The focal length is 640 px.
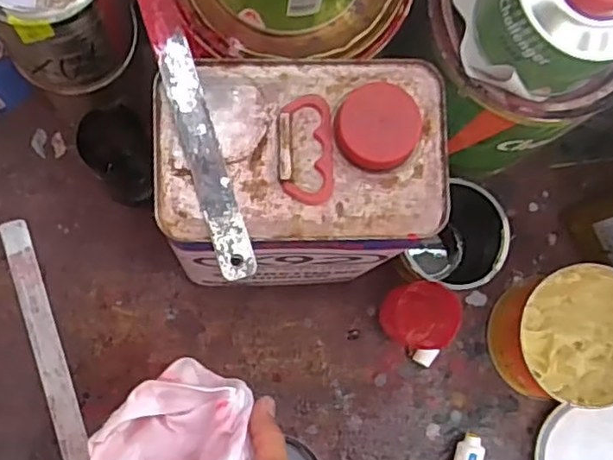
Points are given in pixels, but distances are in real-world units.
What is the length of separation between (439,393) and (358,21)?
349 mm

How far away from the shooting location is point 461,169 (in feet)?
2.019

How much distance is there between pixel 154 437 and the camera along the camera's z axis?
0.421 meters

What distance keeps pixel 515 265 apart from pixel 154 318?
35.9 cm

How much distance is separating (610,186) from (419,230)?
0.390 metres

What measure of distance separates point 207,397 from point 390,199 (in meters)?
0.191

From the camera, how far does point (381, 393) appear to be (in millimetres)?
598

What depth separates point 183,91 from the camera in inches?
14.44

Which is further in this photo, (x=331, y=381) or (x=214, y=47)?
(x=331, y=381)

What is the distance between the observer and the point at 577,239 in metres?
0.652

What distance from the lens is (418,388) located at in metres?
0.603

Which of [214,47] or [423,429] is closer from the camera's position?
[214,47]

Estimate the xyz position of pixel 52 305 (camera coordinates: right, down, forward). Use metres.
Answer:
(-0.237, 0.070, 0.574)

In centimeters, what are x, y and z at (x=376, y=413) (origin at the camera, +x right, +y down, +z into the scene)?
(6.6, 17.5, 59.3)

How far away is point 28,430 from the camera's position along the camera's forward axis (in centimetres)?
55.3

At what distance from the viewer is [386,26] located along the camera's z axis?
0.440 metres

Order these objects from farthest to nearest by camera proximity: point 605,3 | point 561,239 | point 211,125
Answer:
point 561,239
point 605,3
point 211,125

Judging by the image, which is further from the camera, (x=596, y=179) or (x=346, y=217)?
(x=596, y=179)

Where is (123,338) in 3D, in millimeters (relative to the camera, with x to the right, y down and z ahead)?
(-171, 102, 578)

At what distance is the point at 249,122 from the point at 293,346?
11.01 inches

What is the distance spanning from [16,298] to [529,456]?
507 millimetres

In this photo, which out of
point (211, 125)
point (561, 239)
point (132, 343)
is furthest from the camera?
point (561, 239)

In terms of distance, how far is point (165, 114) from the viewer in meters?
0.368
